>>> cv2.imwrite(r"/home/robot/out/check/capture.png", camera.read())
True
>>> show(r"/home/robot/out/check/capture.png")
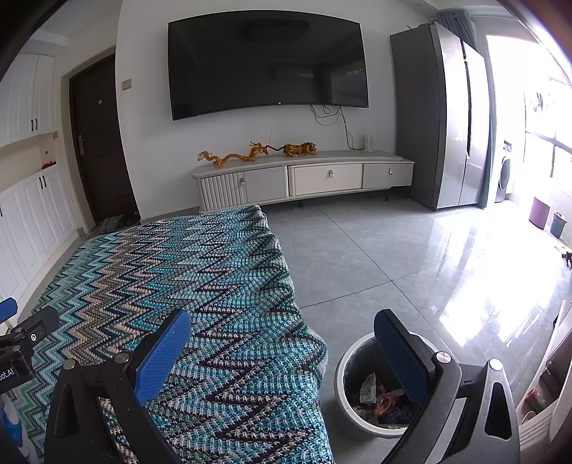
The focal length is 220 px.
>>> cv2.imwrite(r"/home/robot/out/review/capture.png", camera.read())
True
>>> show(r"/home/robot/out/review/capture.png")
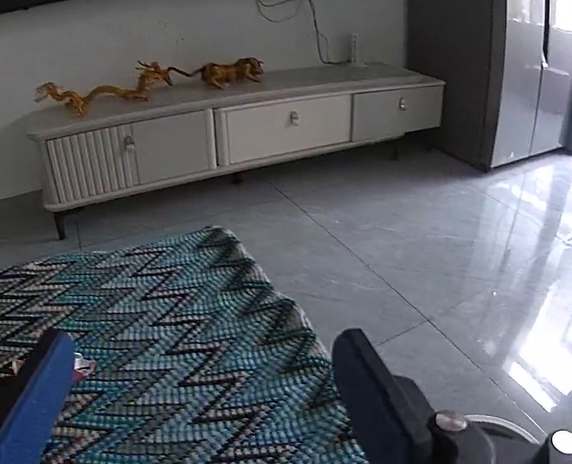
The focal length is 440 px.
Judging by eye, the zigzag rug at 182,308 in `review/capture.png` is 439mm from the camera.
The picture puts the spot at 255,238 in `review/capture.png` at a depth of 1433mm.
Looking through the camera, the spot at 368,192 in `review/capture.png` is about 1743mm away.
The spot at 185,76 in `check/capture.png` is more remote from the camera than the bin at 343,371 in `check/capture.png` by 700mm.
